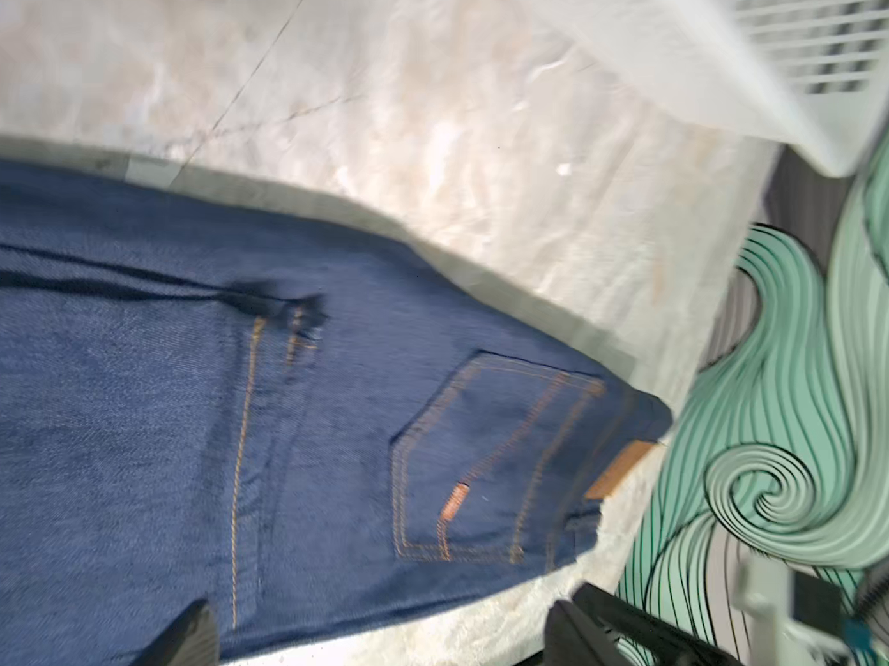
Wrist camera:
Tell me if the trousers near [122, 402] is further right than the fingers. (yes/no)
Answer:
no
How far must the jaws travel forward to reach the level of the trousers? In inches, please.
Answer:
approximately 3.6 inches
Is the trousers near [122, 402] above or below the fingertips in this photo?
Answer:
above
